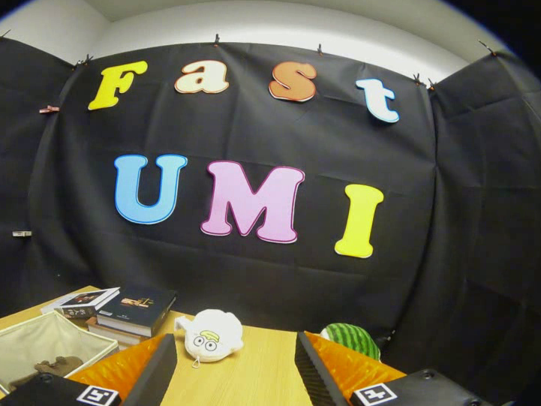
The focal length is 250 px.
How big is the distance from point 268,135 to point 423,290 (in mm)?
991

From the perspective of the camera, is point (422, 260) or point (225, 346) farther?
point (422, 260)

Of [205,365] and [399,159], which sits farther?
[399,159]

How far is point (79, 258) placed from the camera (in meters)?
0.885

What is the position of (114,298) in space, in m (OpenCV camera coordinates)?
(-0.457, 0.310, 0.565)

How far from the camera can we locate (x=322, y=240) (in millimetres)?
920

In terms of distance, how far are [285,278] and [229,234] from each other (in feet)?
0.943

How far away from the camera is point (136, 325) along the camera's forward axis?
455 millimetres

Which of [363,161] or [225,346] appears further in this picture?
[363,161]

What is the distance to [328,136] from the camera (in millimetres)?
944

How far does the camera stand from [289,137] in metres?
0.931

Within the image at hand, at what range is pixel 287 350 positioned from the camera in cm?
60.2

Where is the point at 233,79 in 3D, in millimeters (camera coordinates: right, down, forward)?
(-135, -618, 929)

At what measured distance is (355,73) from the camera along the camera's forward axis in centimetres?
97.4

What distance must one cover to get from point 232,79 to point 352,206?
0.777m

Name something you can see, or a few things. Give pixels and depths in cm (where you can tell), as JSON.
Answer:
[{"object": "beige fabric storage box", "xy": [43, 347]}, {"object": "watermelon-patterned ball", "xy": [351, 338], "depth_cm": 49.2}]

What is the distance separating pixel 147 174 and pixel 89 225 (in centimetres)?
37.7

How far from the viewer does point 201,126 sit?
0.916m
